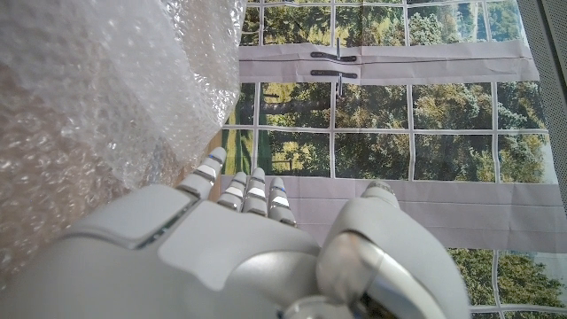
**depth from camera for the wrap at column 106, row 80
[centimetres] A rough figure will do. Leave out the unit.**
15

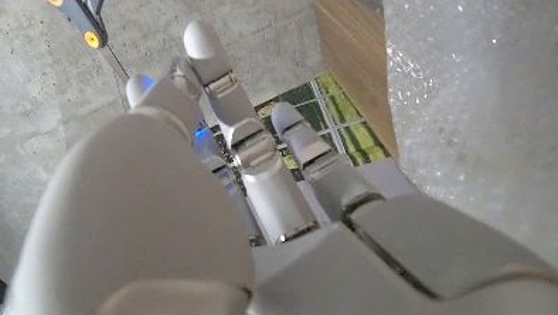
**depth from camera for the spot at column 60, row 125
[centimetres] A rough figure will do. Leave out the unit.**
84

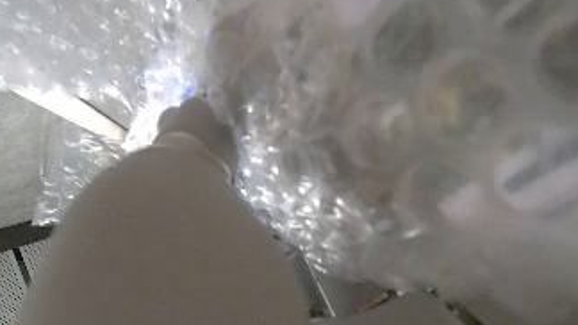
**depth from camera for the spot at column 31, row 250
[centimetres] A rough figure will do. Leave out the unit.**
125

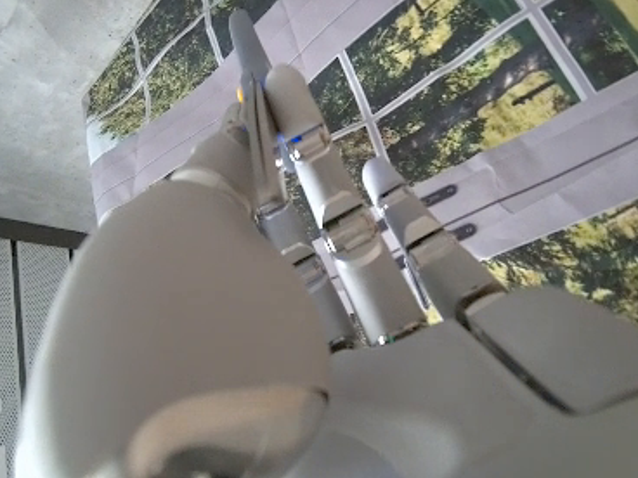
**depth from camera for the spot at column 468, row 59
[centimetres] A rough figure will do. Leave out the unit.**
46

